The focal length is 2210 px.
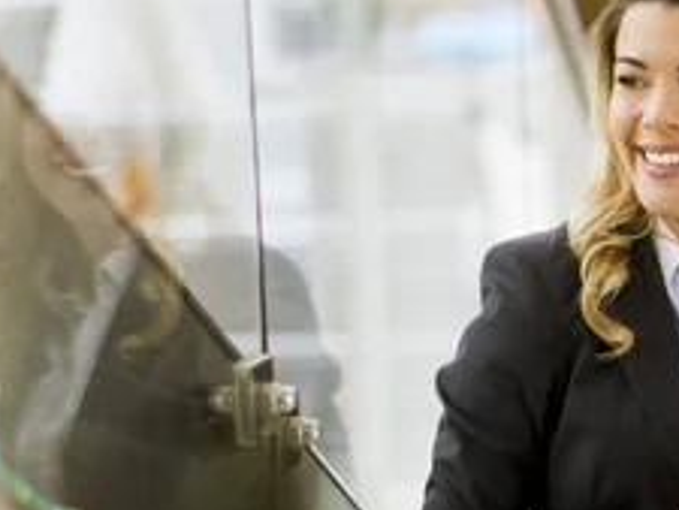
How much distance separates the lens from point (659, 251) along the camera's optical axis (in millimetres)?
2141

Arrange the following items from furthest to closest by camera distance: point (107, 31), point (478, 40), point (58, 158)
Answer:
point (478, 40), point (107, 31), point (58, 158)

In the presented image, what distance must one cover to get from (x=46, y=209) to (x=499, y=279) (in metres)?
0.57

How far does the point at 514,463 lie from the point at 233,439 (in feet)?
0.88

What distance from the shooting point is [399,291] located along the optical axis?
3.05m

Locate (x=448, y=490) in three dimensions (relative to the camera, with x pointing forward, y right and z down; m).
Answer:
(2.06, 0.10, 0.22)

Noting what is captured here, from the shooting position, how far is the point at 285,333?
237 centimetres

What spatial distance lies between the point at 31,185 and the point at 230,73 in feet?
1.95

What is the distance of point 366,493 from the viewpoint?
2673mm

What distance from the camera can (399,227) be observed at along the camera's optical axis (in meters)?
3.32

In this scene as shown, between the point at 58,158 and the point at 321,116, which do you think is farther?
the point at 321,116

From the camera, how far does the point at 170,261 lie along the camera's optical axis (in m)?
1.97

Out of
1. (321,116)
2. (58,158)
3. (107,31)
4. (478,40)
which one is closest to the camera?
(58,158)

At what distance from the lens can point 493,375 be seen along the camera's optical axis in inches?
81.1

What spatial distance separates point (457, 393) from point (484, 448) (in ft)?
0.19

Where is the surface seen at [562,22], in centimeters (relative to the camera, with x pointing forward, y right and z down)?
(433, 44, -45)

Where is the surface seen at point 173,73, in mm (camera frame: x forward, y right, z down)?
(2151, -159, -173)

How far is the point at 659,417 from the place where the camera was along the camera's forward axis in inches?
80.4

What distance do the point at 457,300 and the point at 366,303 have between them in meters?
0.58

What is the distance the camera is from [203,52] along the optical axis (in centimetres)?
218

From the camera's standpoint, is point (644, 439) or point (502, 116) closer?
point (644, 439)

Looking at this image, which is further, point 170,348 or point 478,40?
point 478,40

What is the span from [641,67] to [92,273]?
25.4 inches
